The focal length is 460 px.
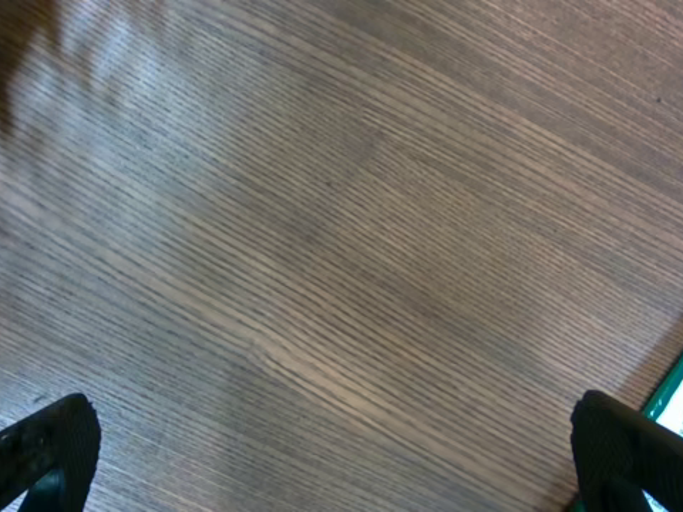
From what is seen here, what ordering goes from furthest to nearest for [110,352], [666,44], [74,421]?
[666,44] → [110,352] → [74,421]

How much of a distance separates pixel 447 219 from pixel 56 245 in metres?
0.149

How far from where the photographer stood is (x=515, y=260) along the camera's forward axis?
7.32 inches

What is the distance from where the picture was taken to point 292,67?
0.178 m

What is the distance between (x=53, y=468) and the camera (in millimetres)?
77

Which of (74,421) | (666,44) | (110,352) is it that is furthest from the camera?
(666,44)

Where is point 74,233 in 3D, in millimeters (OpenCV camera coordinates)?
(-100, -8, 170)

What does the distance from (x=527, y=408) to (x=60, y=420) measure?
167 mm

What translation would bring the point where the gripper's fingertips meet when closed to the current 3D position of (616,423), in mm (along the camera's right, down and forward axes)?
(52, -4, -12)

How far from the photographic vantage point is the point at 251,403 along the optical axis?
177 mm

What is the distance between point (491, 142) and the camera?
0.607 feet

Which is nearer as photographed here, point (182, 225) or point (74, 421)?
point (74, 421)

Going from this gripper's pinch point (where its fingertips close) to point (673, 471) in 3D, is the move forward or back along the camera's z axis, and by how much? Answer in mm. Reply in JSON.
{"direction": "back", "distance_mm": 25}

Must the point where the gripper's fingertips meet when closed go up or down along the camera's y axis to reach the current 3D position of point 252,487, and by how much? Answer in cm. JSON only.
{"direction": "down", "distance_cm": 5.5}

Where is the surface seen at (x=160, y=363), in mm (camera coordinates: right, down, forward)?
(-69, 41, 173)

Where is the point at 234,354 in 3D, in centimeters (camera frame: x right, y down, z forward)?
(-4.1, 3.8, 17.6)

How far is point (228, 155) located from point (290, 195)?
0.028 metres

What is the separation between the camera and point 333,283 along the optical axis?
0.179 metres

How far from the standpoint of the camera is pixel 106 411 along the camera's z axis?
0.172m

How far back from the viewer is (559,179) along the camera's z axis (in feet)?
0.616

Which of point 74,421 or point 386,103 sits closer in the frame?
point 74,421

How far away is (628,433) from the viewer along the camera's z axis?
8.0 cm

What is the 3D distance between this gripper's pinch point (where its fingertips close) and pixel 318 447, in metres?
0.093

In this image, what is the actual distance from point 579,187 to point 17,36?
22.5cm

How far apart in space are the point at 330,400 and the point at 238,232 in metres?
0.074

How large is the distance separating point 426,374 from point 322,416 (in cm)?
4.4
